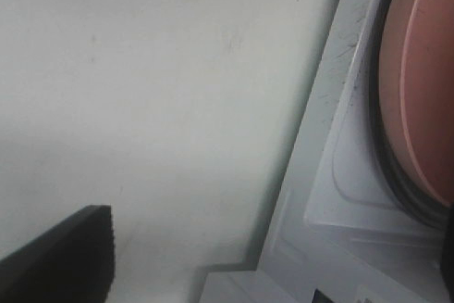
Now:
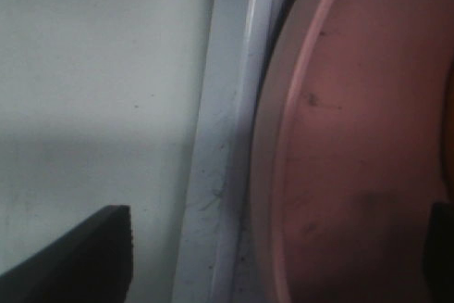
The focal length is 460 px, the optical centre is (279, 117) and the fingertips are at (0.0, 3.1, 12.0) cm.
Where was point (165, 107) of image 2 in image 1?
[311, 5]
